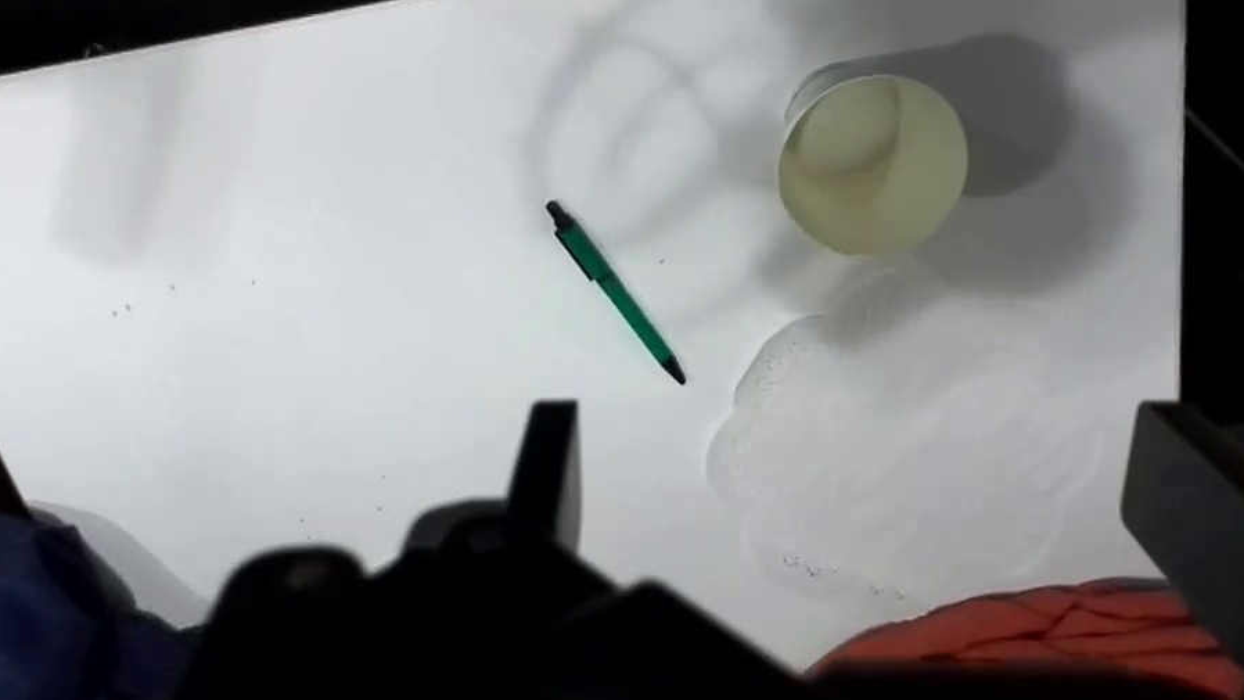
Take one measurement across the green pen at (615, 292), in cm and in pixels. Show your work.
Physical span ≈ 14.1 cm
Opposite edges: (546, 203), (684, 380)
Span in the image = √((684 - 546)² + (380 - 203)²) = 224 px
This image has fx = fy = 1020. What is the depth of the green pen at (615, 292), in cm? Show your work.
Distance = focal length × physical span / span in the image = 1020 × 14.1 / 224 = 64.2 cm
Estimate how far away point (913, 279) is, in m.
0.61
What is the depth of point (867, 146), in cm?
58.1
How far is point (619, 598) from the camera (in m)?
0.10
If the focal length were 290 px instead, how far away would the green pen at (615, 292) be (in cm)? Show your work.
Distance = focal length × physical span / span in the image = 290 × 14.1 / 224 = 18.3 cm
